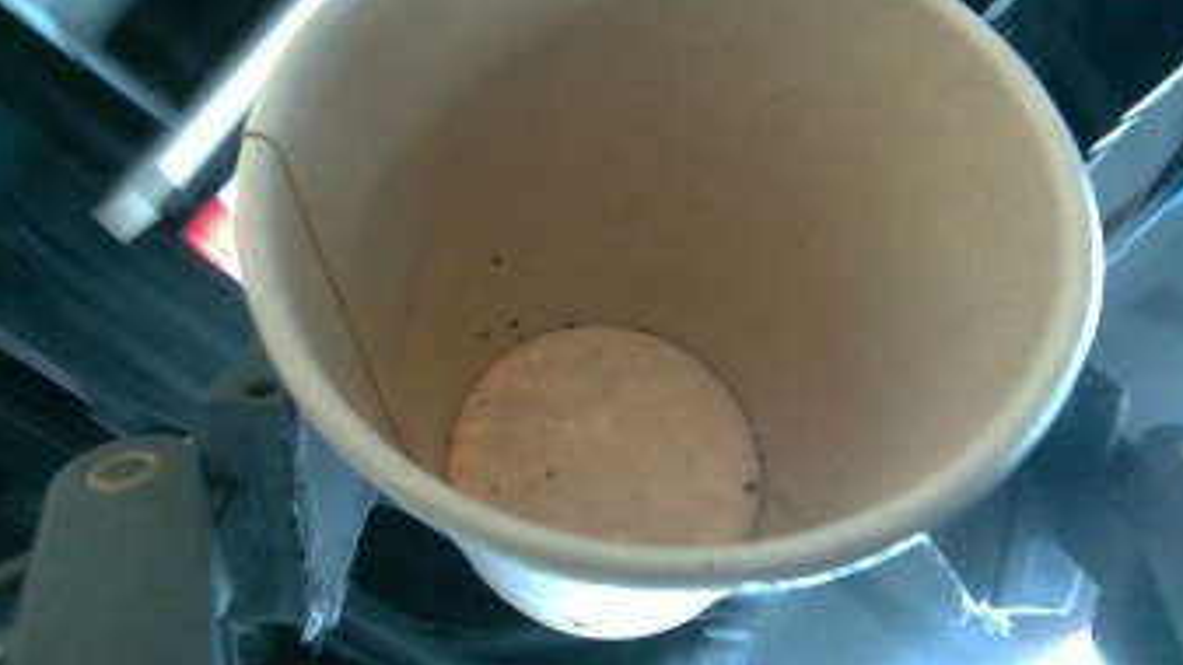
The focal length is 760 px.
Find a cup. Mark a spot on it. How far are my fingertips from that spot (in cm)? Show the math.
Where the fingertips would meet: at (618, 292), depth ≈ 11.2 cm
Cup: at (659, 264), depth ≈ 13.6 cm
Forward = object depth − fingertip depth = 13.6 − 11.2 = 2.4 cm
Right of the fingertips ≈ 0.9 cm
Down from the fingertips ≈ -0.4 cm
Distance = √(forward² + right² + down²) = √(2.4² + 0.9² + (-0.4)²) = 2.6 cm
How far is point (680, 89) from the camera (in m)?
0.100
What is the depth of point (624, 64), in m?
0.097
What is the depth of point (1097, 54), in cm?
230.8
